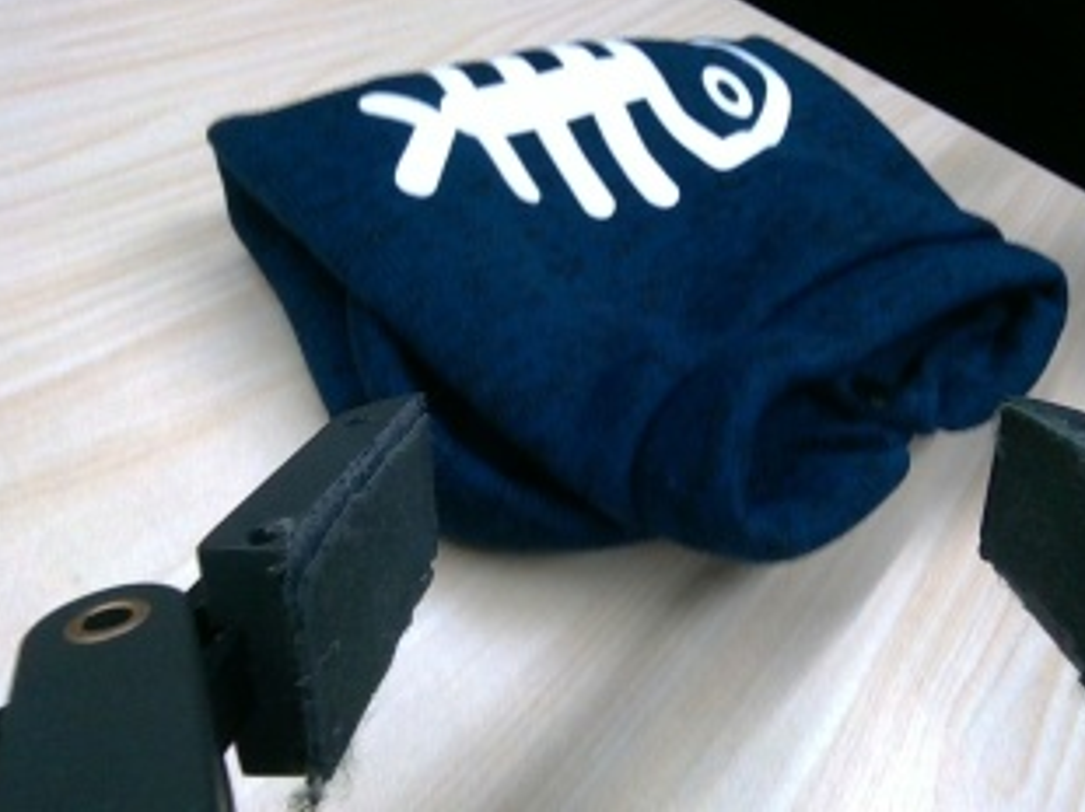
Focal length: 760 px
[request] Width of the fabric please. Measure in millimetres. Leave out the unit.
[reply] 217
